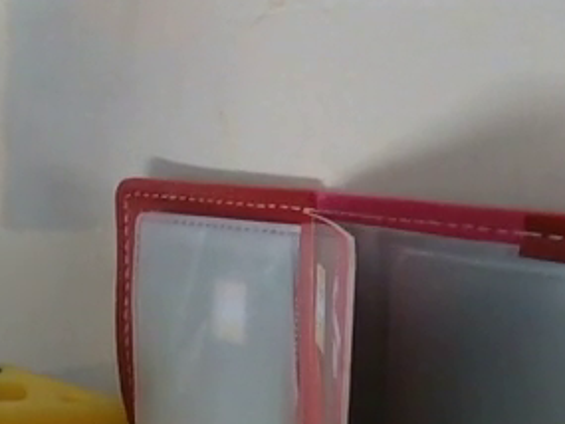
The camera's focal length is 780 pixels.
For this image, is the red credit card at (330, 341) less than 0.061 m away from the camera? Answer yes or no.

no

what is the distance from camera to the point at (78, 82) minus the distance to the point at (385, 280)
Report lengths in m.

0.092

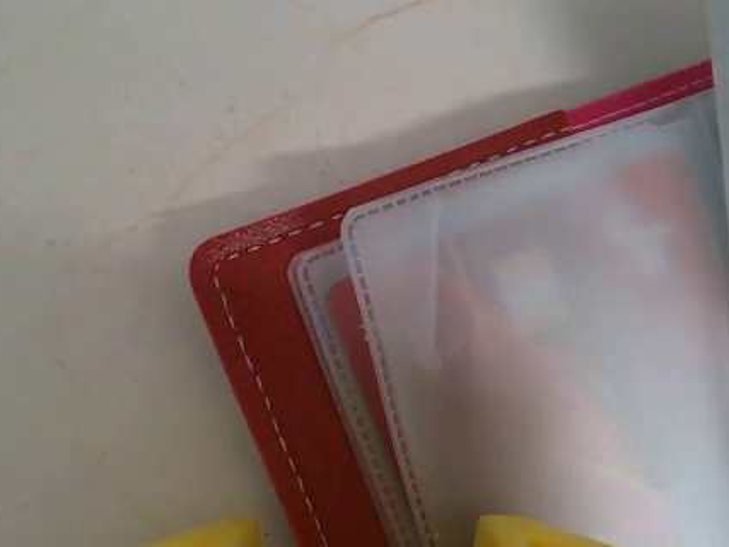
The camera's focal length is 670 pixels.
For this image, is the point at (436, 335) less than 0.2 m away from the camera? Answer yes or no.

yes

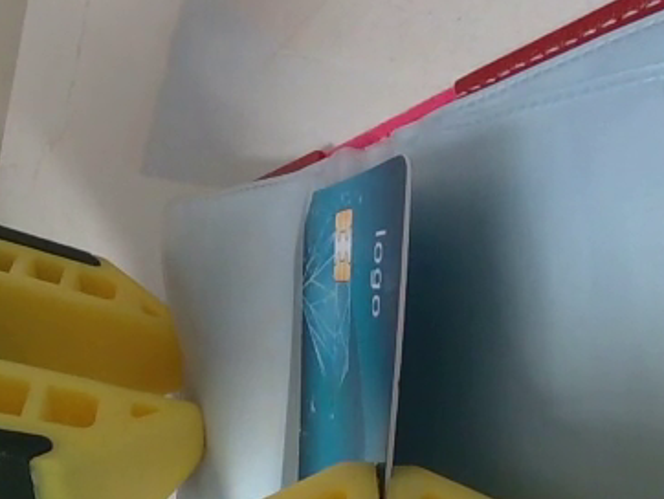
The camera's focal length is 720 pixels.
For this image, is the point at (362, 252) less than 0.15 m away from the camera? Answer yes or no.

yes

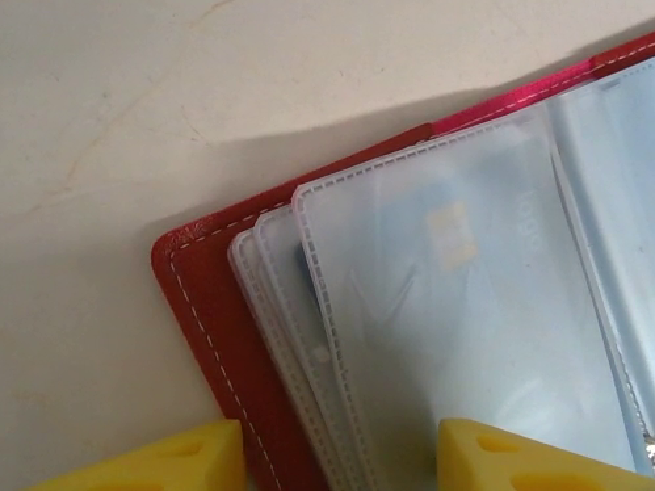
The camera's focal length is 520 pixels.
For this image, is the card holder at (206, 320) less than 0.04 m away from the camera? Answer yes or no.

no

